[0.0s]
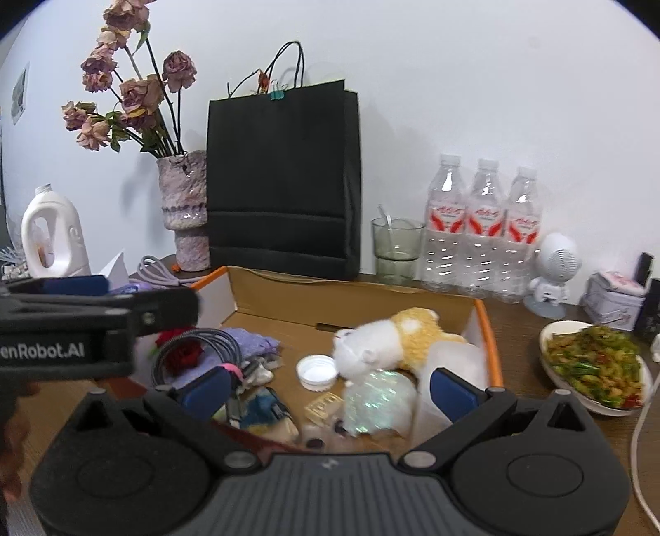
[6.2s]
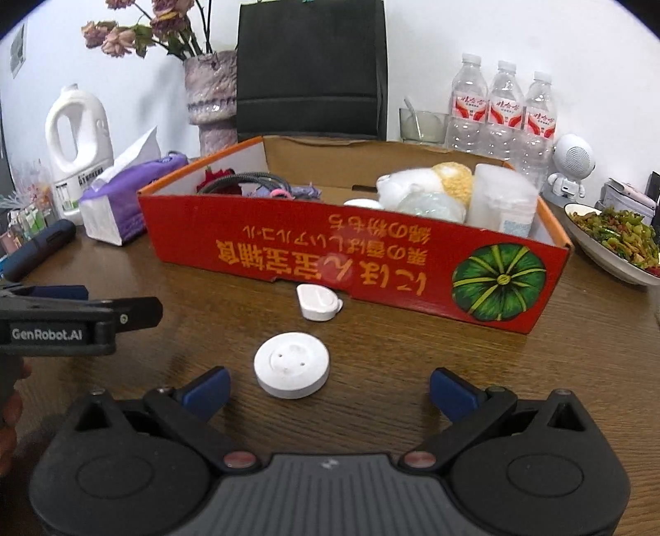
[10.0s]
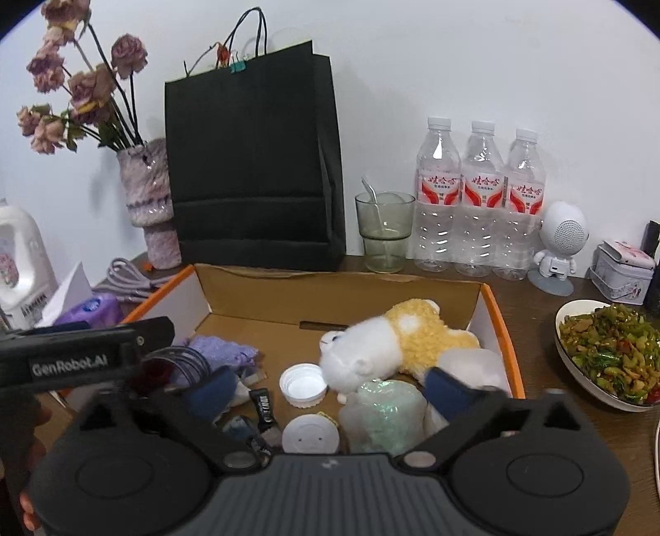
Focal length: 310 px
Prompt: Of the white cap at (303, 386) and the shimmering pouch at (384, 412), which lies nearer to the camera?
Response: The shimmering pouch.

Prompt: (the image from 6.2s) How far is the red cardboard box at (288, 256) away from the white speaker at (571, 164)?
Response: 0.49 meters.

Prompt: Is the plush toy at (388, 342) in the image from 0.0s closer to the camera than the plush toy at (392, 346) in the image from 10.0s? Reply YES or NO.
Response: NO.

